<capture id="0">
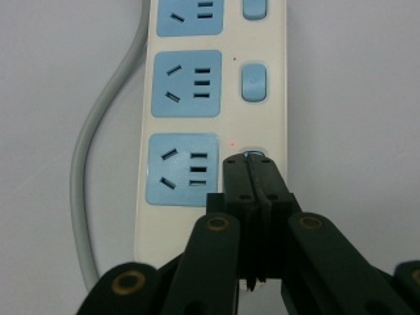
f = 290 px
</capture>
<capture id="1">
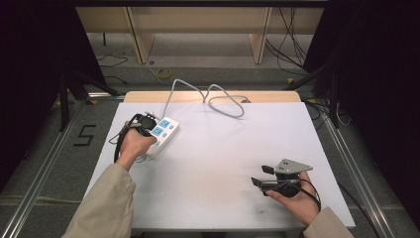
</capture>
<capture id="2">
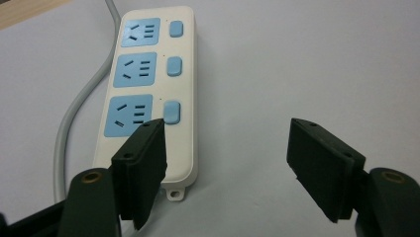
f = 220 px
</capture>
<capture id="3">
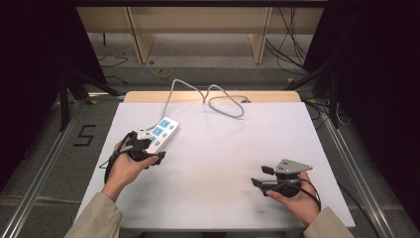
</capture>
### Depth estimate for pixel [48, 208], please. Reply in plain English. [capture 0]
Pixel [48, 208] sits about 176 millimetres away.

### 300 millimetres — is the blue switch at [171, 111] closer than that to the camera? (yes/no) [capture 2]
yes

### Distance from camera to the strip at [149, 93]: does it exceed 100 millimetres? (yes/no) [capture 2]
yes

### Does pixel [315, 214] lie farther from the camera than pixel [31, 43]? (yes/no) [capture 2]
no

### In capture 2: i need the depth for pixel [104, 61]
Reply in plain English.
Its depth is about 222 millimetres.

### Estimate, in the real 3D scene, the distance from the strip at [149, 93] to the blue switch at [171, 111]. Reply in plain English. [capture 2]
Best guess: 26 millimetres.

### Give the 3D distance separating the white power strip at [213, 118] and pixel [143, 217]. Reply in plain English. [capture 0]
Estimated: 57 millimetres.

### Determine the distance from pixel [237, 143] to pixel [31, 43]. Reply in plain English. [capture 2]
About 259 millimetres, straight-line.

